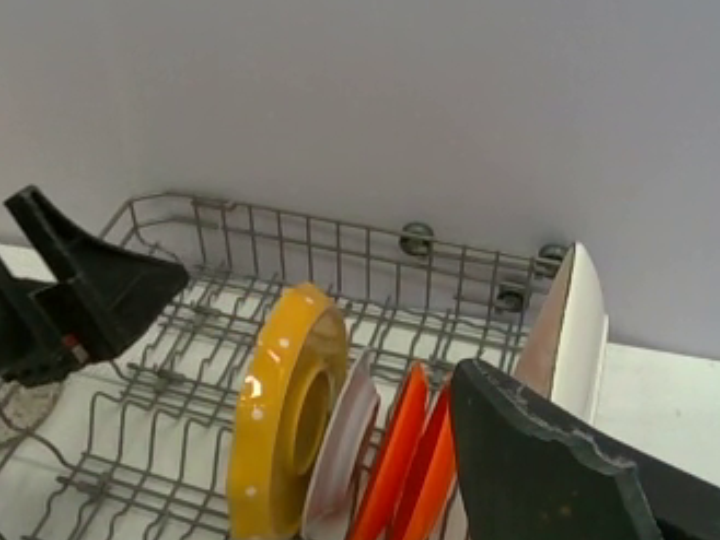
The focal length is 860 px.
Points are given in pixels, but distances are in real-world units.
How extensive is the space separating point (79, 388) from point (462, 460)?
0.68 metres

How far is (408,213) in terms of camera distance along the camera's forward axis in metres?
0.78

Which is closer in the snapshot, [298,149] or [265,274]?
[298,149]

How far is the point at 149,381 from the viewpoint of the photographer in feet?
2.50

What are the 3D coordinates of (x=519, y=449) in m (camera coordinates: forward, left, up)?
(0.116, -0.021, -0.024)

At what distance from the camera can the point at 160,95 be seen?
0.74 meters

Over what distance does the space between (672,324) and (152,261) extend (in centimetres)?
49.4

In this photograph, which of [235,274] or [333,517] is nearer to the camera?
[333,517]

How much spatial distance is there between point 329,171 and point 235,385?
209mm

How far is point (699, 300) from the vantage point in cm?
76.0

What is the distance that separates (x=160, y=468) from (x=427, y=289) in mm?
294

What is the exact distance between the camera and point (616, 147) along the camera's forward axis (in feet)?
2.24

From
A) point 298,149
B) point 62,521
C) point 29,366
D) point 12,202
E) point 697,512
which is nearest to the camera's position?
point 697,512

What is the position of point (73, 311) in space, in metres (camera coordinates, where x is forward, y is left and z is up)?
(0.434, 0.150, -0.022)

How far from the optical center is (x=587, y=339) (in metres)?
0.48

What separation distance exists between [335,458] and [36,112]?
0.45 meters

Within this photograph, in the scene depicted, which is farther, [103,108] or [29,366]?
[103,108]

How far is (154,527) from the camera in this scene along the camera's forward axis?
2.147ft

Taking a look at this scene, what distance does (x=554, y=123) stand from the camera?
682mm

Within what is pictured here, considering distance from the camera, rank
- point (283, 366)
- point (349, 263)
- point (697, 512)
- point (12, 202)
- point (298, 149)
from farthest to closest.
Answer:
point (349, 263)
point (298, 149)
point (283, 366)
point (12, 202)
point (697, 512)

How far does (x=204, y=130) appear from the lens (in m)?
0.76

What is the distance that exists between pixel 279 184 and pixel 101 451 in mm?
286

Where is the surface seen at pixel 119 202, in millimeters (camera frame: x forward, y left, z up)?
(845, 243, 68)
